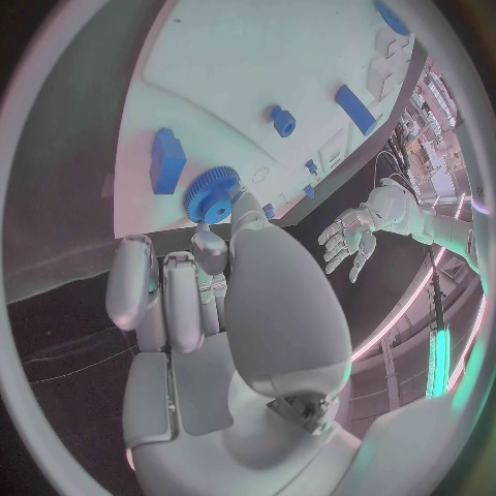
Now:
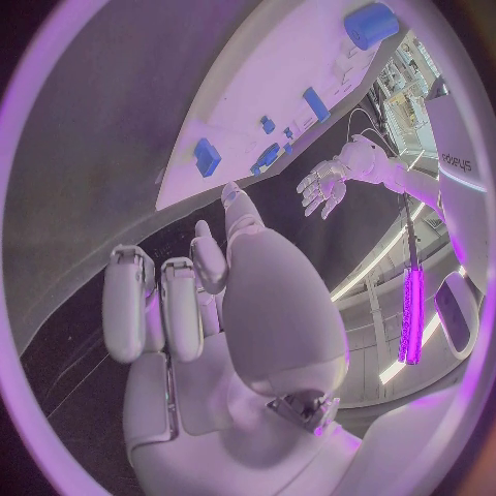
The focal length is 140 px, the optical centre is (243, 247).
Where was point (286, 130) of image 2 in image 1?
[309, 163]
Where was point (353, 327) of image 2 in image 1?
[365, 393]
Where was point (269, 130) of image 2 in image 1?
[284, 129]
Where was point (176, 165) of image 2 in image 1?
[126, 172]
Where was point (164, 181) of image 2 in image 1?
[115, 195]
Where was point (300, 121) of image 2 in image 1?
[326, 154]
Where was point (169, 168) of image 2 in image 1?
[116, 175]
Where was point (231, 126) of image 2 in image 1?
[213, 107]
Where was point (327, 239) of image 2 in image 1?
[344, 299]
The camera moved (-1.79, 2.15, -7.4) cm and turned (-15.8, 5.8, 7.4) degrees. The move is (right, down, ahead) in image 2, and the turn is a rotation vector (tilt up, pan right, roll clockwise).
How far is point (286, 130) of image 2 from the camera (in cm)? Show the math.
In image 1: (309, 163)
Lens distortion: too large to triangulate
Depth ≈ 23.4 cm
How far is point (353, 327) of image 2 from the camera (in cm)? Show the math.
In image 1: (365, 393)
Lens distortion: too large to triangulate
Depth ≈ 207.5 cm
